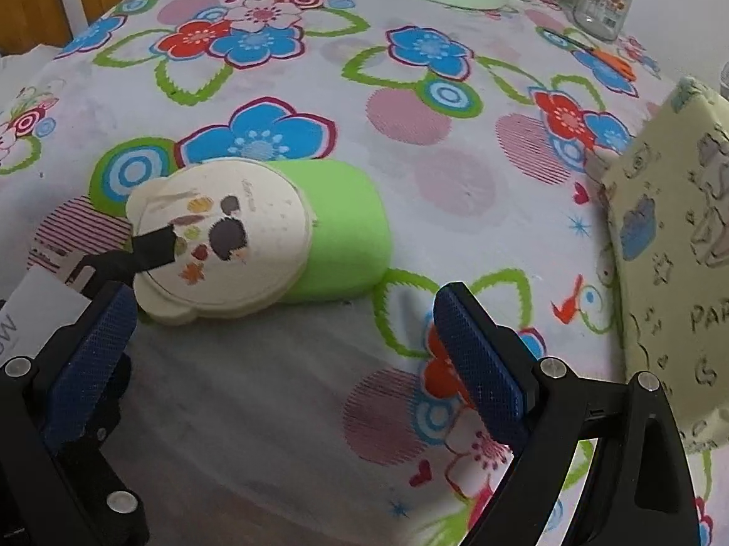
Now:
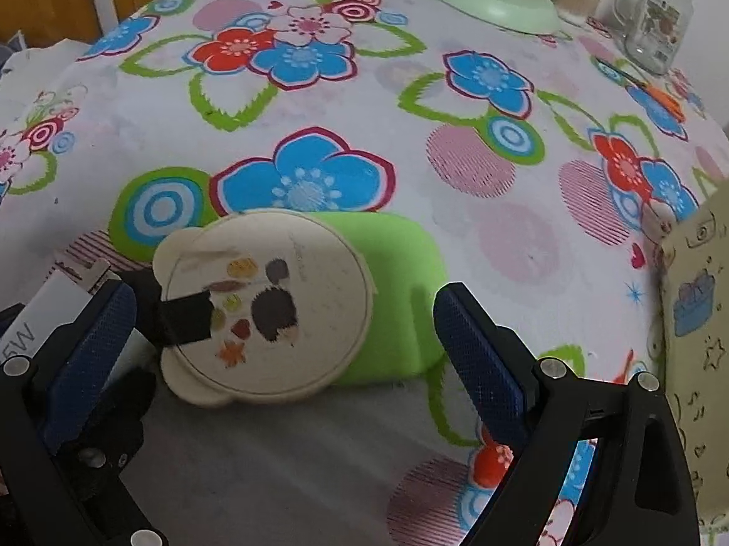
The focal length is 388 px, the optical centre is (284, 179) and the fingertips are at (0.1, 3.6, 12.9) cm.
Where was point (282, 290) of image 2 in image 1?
[234, 219]
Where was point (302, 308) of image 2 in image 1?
[251, 232]
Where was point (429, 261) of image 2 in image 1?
[367, 196]
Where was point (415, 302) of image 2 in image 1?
[354, 230]
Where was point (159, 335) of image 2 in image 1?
[131, 264]
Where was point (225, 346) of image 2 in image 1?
[187, 267]
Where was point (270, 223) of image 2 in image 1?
[223, 169]
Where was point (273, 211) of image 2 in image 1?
[226, 160]
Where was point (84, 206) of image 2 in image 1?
[67, 176]
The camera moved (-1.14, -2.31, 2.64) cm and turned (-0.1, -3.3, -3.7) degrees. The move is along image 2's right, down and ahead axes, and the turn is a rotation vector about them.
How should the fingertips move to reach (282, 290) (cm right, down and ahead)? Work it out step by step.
Match in image 1: (234, 219)
Lens distortion: small
Without the rotation = (234, 219) rotated by (0.1, 3.3, 3.7) degrees = (254, 216)
Shift in y = 216 - 290 = -74 px
Pixels from centre = 216 - 179 = 37 px
Depth = (focal length * move down - pixels from centre * move ahead) / shift = (388 * (-2.31) - 37 * 2.64) / (-74) = (-896.28 - 97.68) / (-74) = -993.96 / (-74) = 13.4 cm
Right of the camera ~ 0.0 cm
Down from the camera ~ 4.0 cm
Offset = (right, down, depth) - fingertips = (0.0, 4.0, 13.4) - (0.1, 3.6, 12.9) = (-0.1, 0.4, 0.5) cm
Would the fingertips close on that exact spot? yes
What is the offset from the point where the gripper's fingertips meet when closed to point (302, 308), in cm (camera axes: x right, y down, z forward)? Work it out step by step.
Match in image 1: (251, 232)
Lens distortion: small
Without the rotation = (251, 232) rotated by (0.1, 3.3, 3.7) degrees = (270, 230)
Shift in y = 230 - 308 = -78 px
Pixels from centre = 230 - 179 = 51 px
Depth = (focal length * move down - pixels from centre * move ahead) / shift = (388 * (-2.31) - 51 * 2.64) / (-78) = (-896.28 - 134.64) / (-78) = -1030.92 / (-78) = 13.2 cm
Right of the camera ~ 0.7 cm
Down from the camera ~ 4.6 cm
Offset = (right, down, depth) - fingertips = (0.7, 4.6, 13.2) - (0.1, 3.6, 12.9) = (0.6, 1.0, 0.3) cm
Would the fingertips close on that exact spot? yes
